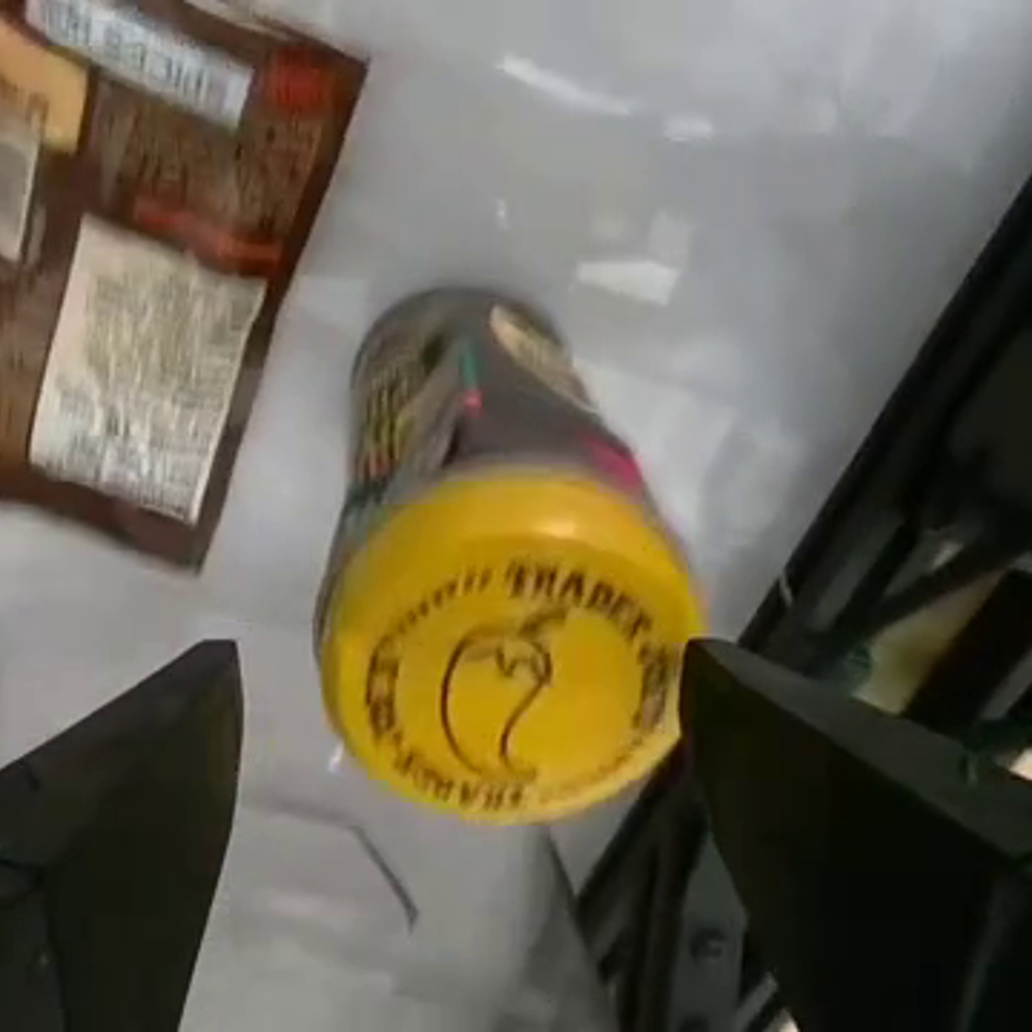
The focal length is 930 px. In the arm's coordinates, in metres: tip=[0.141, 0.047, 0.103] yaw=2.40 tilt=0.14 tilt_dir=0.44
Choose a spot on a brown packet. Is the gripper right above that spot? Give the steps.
Brown packet: at (124, 288)
Spot straight below the gripper: (475, 676)
Offset right in the image: about -0.068 m
Offset up in the image: about 0.020 m
Image right, in the arm's axes = (cos(yaw), sin(yaw)) = (cos(2.40), sin(2.40)) = (-0.737, 0.675)
Image up, in the arm's axes = (-sin(yaw), cos(yaw)) = (-0.675, -0.737)
Move = offset right * image right + offset up * image up = -0.068 * (-0.737, 0.675) + 0.020 * (-0.675, -0.737) = (0.037, -0.061) m
Goal = tip + move = (0.141, 0.047) + (0.037, -0.061) = (0.178, -0.014) m
Distance to move = sqrt(0.037^2 + (-0.061)^2) = 0.071 m
Lined up (within 0.02 m)? 0.071 >= 0.02, so no
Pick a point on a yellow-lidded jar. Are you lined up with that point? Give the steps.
Yellow-lidded jar: at (508, 666)
Spot straight below the gripper: (475, 676)
Offset right in the image: about 0.004 m
Offset up in the image: about 0.001 m
Image right, in the arm's axes = (cos(yaw), sin(yaw)) = (cos(2.40), sin(2.40)) = (-0.737, 0.675)
Image up, in the arm's axes = (-sin(yaw), cos(yaw)) = (-0.675, -0.737)
Move = offset right * image right + offset up * image up = 0.004 * (-0.737, 0.675) + 0.001 * (-0.675, -0.737) = (-0.004, 0.002) m
Goal = tip + move = (0.141, 0.047) + (-0.004, 0.002) = (0.137, 0.049) m
Distance to move = sqrt((-0.004)^2 + 0.002^2) = 0.004 m
Lined up (within 0.02 m)? 0.004 < 0.02, so yes
